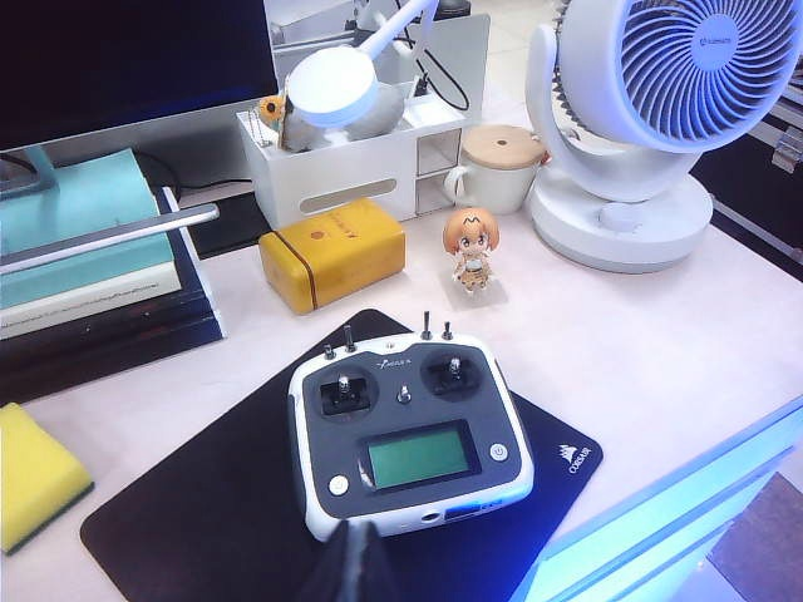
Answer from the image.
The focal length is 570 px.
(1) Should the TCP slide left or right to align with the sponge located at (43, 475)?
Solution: left
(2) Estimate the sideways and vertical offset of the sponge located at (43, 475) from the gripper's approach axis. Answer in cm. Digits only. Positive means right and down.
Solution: -26.4, 23.5
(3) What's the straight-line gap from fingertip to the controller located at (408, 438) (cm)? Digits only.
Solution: 33.4
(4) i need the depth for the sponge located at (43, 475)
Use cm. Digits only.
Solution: 41.9
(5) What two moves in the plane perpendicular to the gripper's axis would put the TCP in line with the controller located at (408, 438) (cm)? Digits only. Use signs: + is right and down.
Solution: 0.4, 21.4
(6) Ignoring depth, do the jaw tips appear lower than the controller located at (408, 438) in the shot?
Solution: yes
